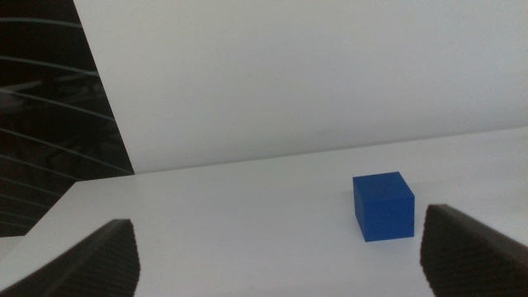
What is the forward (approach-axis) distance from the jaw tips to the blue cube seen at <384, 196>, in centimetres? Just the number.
22.9
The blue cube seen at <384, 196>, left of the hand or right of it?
right
